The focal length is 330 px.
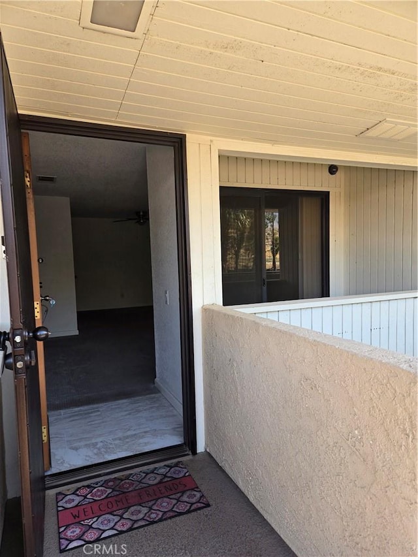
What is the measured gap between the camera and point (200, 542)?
5.55 feet

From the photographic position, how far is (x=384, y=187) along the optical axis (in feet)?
13.0

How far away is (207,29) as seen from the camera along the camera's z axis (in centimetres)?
129

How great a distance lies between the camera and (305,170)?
13.6ft

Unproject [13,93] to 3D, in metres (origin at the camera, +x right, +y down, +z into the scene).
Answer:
(-0.97, -0.92, 1.66)

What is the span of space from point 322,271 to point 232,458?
2.93 m

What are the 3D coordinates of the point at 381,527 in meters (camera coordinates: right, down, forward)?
(0.57, 0.83, 1.11)

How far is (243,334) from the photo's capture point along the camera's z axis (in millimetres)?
1918

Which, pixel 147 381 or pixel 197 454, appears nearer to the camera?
pixel 197 454

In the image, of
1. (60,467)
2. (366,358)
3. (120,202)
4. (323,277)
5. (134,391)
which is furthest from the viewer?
(120,202)

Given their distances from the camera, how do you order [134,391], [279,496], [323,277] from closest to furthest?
1. [279,496]
2. [134,391]
3. [323,277]

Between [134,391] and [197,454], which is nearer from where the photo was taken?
[197,454]

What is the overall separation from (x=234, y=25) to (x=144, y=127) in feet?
3.60

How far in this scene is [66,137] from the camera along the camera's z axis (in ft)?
9.96

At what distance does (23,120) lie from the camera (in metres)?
1.95

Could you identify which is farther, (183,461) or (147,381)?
(147,381)

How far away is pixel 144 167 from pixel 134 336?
3485mm

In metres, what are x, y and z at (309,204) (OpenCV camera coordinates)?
(1.31, -0.97, 4.35)

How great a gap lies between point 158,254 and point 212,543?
240 cm

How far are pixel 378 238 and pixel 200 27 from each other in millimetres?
3531

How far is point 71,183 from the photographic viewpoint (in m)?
4.91

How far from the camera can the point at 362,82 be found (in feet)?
5.76

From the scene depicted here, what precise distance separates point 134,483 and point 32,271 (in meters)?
1.53
